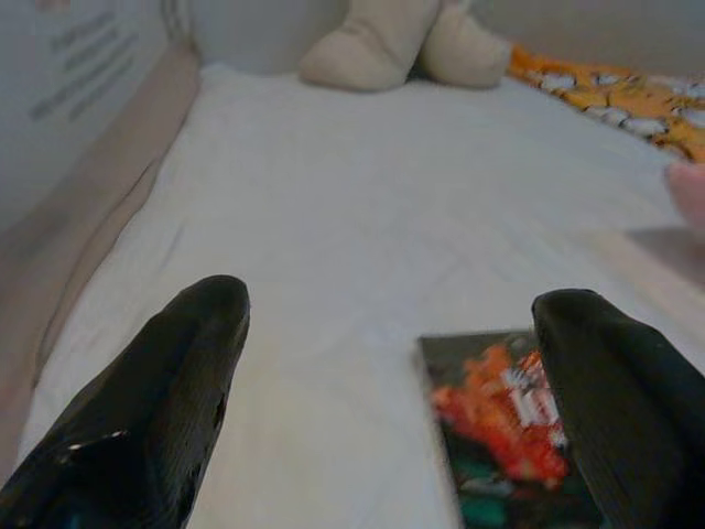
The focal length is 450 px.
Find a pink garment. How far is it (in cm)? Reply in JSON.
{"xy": [684, 176], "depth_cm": 45.6}
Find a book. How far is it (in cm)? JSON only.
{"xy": [514, 474], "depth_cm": 25.6}
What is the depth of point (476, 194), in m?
0.592
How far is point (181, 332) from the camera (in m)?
0.074
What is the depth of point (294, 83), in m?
0.994
